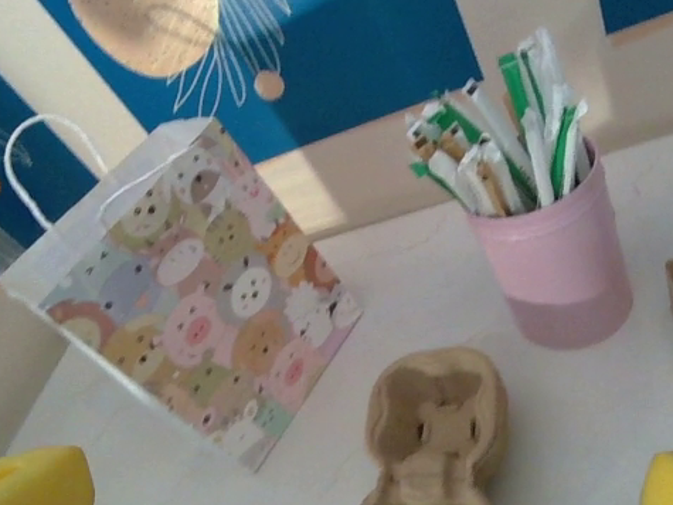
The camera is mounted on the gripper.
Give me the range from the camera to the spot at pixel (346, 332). It's 61.3 centimetres away.
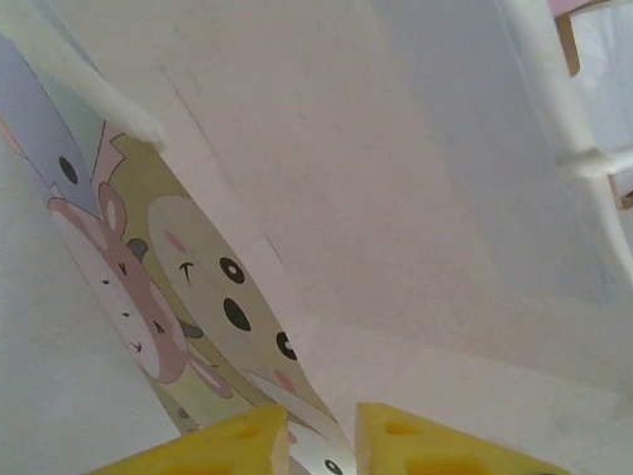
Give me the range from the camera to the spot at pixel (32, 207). It's 29.7 centimetres away.
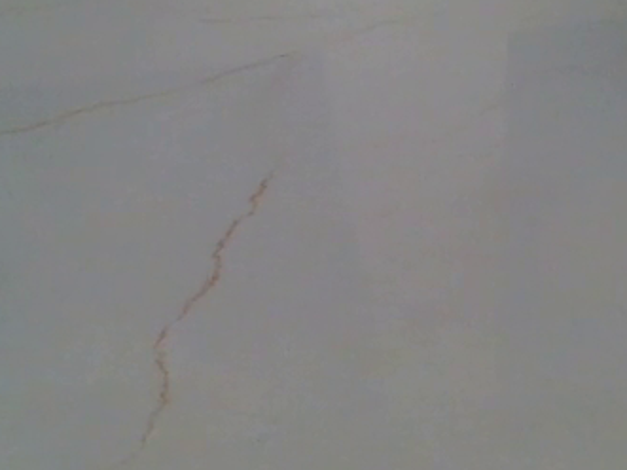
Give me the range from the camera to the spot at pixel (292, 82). It's 27.4 centimetres away.
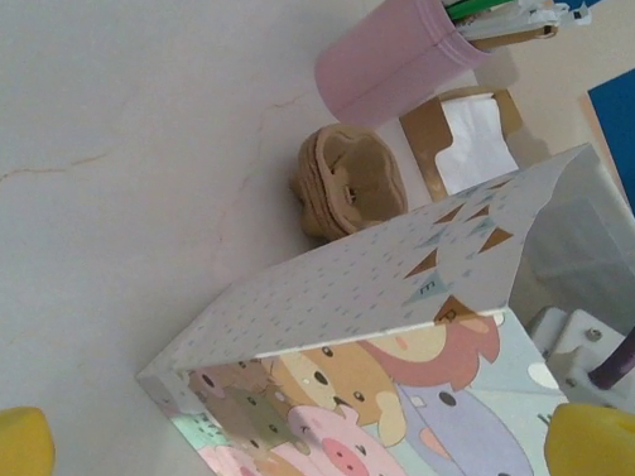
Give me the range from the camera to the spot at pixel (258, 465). It's 28.5 centimetres away.
